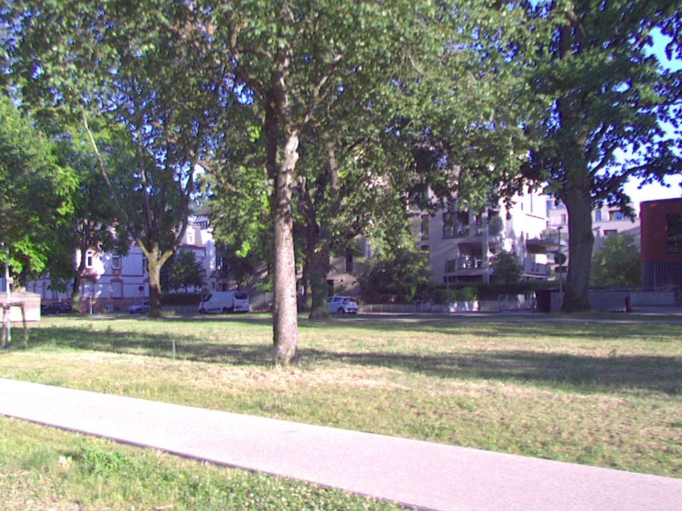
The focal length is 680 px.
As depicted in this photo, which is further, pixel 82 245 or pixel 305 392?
pixel 82 245

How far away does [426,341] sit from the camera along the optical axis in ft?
55.4

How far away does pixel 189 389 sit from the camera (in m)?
9.22

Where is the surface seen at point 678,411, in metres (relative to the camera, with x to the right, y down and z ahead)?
(3.18, 1.44, 6.54)

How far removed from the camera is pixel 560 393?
7.56m

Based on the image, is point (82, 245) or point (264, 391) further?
point (82, 245)

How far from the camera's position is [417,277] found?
180 feet

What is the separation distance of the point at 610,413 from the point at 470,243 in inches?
2197

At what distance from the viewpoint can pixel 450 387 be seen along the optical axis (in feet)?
27.2

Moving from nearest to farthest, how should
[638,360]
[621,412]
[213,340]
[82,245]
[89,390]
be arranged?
[621,412]
[89,390]
[638,360]
[213,340]
[82,245]

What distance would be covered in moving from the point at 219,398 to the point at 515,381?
152 inches

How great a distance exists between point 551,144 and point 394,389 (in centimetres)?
360

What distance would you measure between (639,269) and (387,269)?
25603 millimetres

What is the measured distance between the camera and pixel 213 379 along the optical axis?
991 centimetres

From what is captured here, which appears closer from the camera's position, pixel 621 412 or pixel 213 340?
pixel 621 412

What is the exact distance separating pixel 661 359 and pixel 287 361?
21.1 ft

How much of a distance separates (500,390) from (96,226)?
6225 cm

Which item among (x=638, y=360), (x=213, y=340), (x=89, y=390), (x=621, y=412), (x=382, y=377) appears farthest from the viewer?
(x=213, y=340)

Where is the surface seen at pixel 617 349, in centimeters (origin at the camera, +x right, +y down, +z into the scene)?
(540, 181, 1354)

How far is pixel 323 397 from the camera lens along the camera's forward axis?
816 cm

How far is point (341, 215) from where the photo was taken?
44.1ft

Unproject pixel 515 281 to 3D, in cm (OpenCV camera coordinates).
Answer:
(1416, 212, 5636)

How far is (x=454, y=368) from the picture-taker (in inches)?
419
